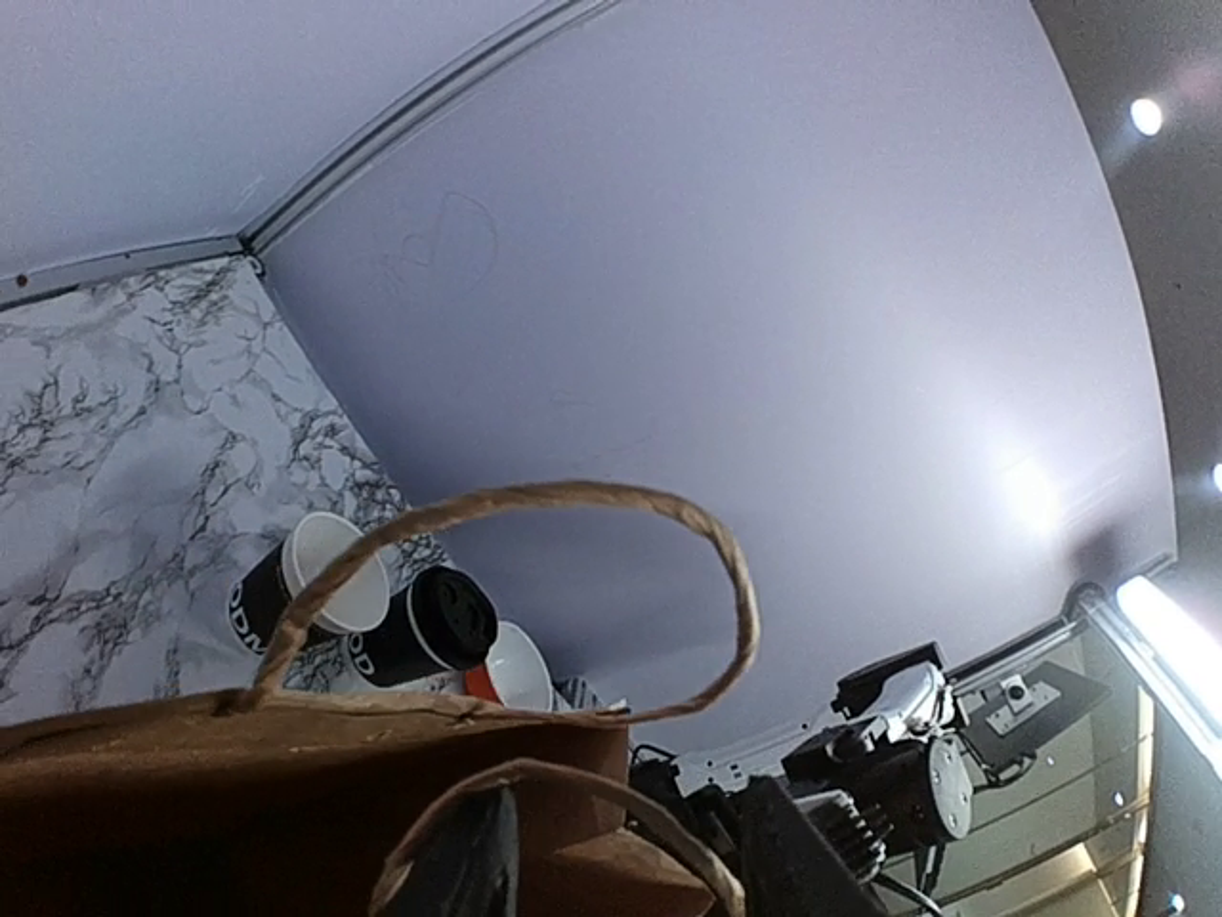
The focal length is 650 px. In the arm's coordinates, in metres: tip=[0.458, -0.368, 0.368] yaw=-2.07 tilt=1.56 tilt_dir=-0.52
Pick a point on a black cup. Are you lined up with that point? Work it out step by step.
Black cup: at (440, 629)
Spot straight below the gripper: (29, 907)
Error right in the image ≈ 0.119 m
Error up in the image ≈ 0.311 m
Image right, in the arm's axes = (cos(yaw), sin(yaw)) = (cos(-2.07), sin(-2.07)) = (-0.479, -0.878)
Image up, in the arm's axes = (-sin(yaw), cos(yaw)) = (0.878, -0.479)
Move = error right * image right + error up * image up = 0.119 * (-0.479, -0.878) + 0.311 * (0.878, -0.479) = (0.216, -0.253) m
New position = tip + move = (0.458, -0.368) + (0.216, -0.253) = (0.674, -0.621) m
Length of the move = sqrt(0.216^2 + (-0.253)^2) = 0.333 m
Lined up (within 0.02 m)? 0.333 >= 0.02, so no
